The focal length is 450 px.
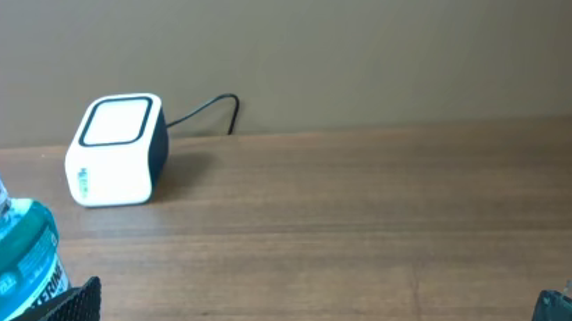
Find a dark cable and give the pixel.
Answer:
[237, 106]

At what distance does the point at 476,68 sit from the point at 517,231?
266mm

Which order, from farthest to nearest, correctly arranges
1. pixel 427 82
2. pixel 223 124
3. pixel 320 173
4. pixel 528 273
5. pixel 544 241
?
pixel 223 124
pixel 427 82
pixel 320 173
pixel 544 241
pixel 528 273

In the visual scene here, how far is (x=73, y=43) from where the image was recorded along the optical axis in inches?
23.96

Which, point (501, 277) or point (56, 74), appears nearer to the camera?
point (501, 277)

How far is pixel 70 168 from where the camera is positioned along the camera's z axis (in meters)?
0.487

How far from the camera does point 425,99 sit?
604 millimetres

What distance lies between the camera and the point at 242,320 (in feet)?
1.111

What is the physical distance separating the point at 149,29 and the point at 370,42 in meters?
0.287

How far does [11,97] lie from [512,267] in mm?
665

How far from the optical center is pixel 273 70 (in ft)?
1.978

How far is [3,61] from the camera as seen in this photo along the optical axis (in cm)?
62.9

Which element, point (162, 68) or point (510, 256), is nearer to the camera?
point (510, 256)

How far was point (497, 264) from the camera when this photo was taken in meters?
0.358

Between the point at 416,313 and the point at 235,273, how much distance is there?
0.150 metres

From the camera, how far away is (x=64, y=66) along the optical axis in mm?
625

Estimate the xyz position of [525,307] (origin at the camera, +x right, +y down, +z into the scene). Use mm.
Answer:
(173, 106, 317)

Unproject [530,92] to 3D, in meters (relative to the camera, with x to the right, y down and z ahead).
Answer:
(0.332, -0.092, 0.586)
